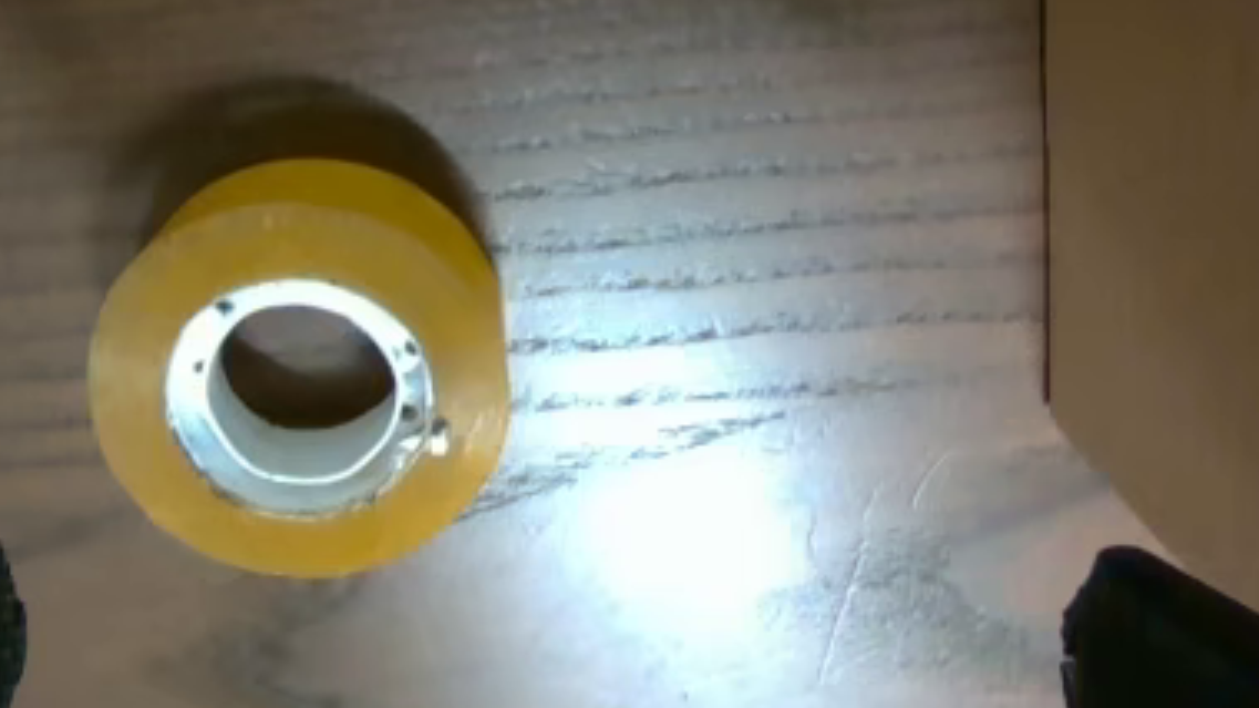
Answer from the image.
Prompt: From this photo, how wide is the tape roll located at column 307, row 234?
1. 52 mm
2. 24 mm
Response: 1. 52 mm

